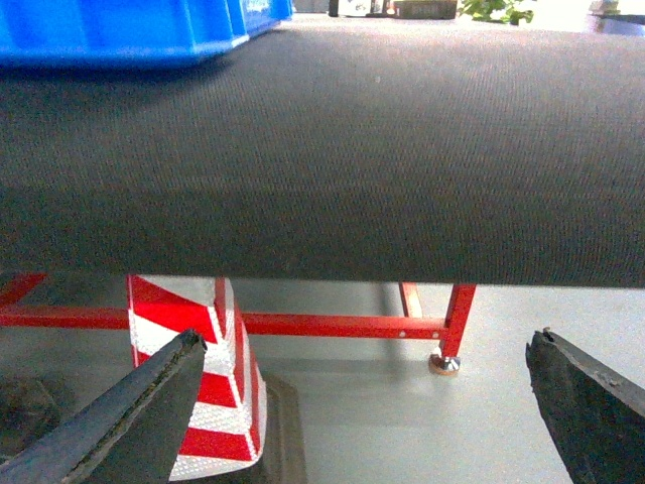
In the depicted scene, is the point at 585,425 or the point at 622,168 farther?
the point at 622,168

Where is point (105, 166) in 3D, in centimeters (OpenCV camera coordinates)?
(-8.5, -3.2, 15.3)

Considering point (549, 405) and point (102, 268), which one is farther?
point (102, 268)

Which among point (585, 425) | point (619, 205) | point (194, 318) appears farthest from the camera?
point (194, 318)

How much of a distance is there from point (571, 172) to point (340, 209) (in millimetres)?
90

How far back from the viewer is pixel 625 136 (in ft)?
0.537

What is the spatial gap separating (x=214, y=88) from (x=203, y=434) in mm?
642

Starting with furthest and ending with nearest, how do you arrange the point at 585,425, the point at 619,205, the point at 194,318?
the point at 194,318 > the point at 619,205 > the point at 585,425

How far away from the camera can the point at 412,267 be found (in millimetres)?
162

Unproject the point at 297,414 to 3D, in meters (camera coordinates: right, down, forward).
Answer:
(-0.071, 0.364, 0.888)

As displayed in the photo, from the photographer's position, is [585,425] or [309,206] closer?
[585,425]

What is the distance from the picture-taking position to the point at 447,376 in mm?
1021

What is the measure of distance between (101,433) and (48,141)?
13.7 cm

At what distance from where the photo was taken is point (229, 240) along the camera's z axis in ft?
0.519

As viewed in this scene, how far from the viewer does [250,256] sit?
16.3 centimetres

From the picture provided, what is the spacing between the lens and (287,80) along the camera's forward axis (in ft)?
0.634

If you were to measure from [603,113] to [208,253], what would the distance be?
17.8 centimetres

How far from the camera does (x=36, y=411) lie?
2.776 feet

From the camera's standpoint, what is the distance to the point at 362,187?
5.99 inches

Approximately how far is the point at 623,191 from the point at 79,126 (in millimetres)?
215

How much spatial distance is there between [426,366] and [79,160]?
3.339 ft

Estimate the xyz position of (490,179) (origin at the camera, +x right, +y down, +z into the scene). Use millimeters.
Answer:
(61, -27, 152)

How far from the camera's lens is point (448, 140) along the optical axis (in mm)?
160
